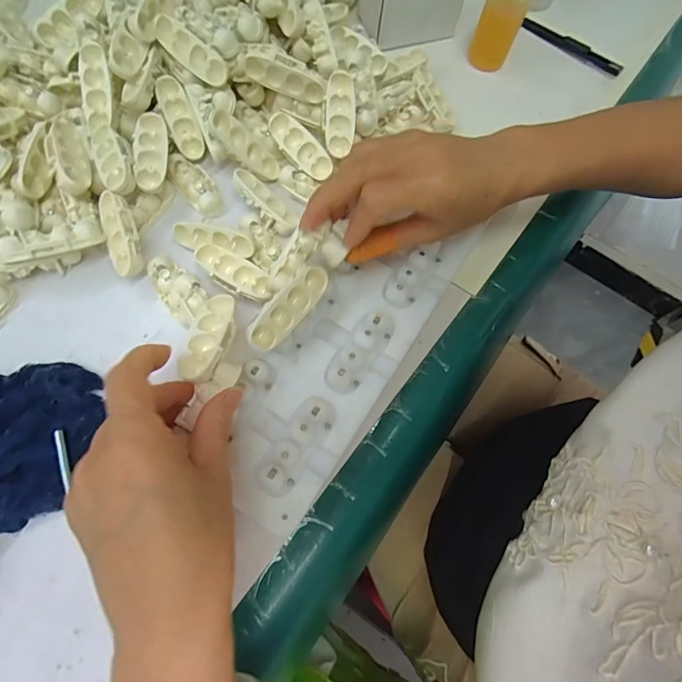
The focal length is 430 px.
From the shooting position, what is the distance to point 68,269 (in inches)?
12.38

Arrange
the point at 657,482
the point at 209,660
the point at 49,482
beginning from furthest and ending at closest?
the point at 49,482 > the point at 657,482 > the point at 209,660

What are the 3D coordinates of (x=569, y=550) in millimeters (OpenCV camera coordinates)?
(123, 113, 230)

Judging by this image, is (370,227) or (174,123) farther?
(174,123)

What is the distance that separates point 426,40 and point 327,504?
0.440 metres

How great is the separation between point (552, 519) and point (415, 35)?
1.441 ft

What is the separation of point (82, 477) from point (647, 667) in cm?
25.1

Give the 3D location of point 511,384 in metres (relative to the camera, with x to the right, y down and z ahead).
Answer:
(0.187, 0.048, 0.469)

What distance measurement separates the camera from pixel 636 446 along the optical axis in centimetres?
23.7

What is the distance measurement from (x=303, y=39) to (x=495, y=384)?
0.380 meters

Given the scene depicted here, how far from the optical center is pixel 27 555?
9.77 inches

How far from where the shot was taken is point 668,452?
226 millimetres

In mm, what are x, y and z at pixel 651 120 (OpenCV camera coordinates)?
(217, -154, 299)

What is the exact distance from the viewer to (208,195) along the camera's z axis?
333 mm

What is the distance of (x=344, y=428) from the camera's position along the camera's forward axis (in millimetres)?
270

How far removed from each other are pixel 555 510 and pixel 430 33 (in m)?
0.437

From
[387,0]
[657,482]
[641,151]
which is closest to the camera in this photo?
[657,482]

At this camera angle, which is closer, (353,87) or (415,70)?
(353,87)

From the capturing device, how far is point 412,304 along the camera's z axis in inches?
11.85

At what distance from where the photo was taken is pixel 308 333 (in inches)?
11.54

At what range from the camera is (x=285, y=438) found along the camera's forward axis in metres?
0.260

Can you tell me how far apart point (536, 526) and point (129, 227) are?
32.8cm

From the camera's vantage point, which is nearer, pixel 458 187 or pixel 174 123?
pixel 458 187
